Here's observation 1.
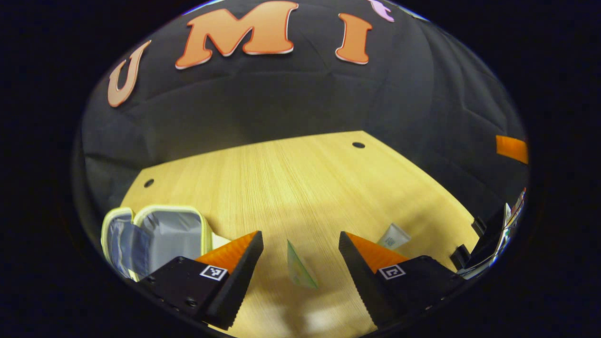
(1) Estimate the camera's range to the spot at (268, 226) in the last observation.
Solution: That's 29.0 cm.
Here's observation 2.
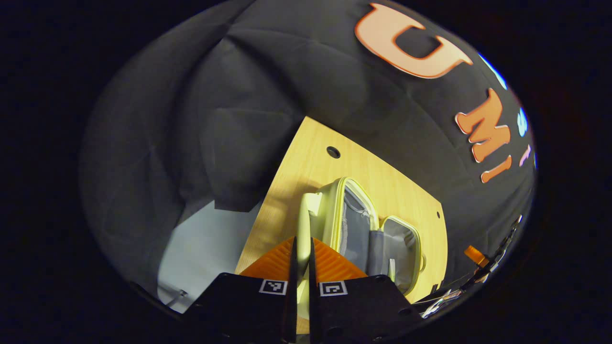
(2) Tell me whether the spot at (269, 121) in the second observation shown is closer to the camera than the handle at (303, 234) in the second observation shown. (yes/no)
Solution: no
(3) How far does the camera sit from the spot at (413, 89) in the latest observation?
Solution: About 32.1 cm from the camera.
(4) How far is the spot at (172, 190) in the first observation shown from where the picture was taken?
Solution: Its depth is about 36.7 cm.
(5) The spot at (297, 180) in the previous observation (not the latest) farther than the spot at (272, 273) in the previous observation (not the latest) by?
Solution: About 22.2 cm.
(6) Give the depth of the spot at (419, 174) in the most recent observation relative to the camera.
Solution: Depth: 65.8 cm.
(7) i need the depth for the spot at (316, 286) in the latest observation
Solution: About 6.5 cm from the camera.
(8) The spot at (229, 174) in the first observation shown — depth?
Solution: 44.5 cm, roughly.
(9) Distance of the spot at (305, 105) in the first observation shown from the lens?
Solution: Depth: 51.6 cm.
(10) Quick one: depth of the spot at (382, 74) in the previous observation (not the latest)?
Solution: The spot at (382, 74) in the previous observation (not the latest) sits about 47.7 cm away.
